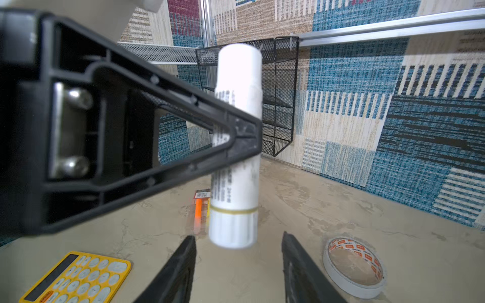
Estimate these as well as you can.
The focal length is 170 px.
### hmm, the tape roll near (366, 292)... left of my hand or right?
right

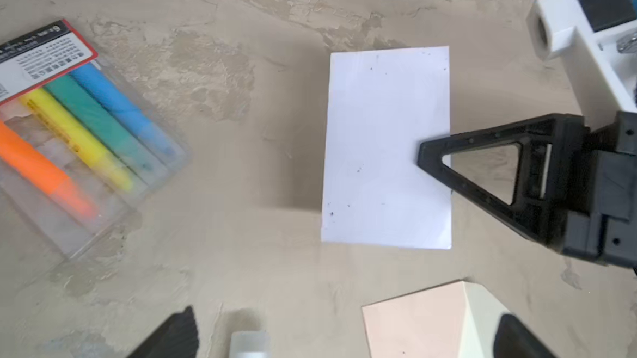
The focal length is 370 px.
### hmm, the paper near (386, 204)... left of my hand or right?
right

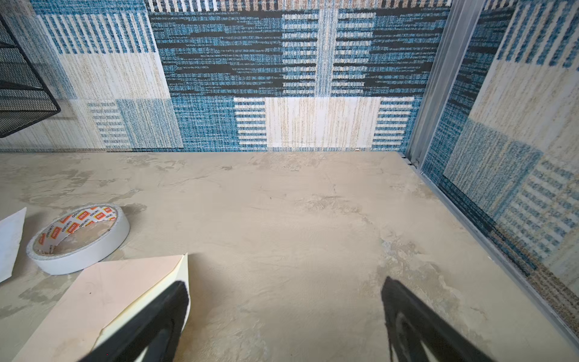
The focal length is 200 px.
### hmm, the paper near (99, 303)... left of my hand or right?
left

